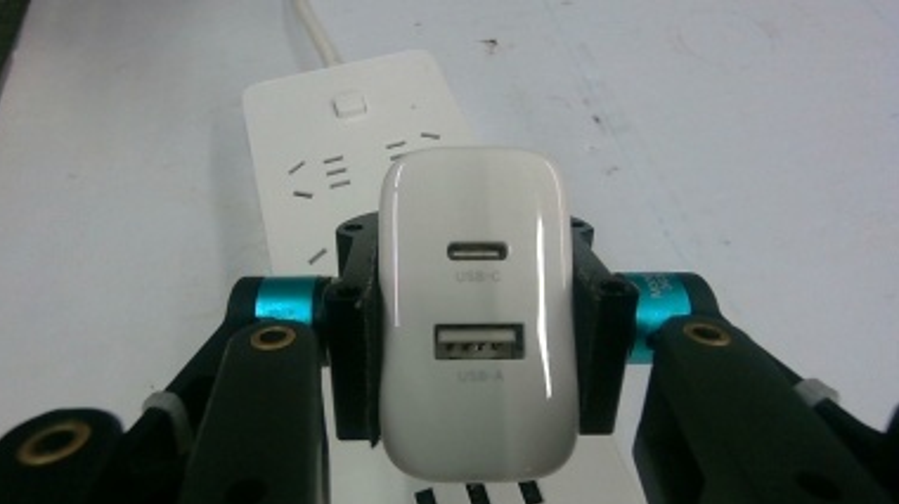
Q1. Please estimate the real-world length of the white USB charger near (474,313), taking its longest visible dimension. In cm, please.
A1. 6.2 cm

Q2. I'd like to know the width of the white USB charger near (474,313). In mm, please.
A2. 34 mm

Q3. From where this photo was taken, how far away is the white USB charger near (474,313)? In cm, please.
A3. 9.4 cm

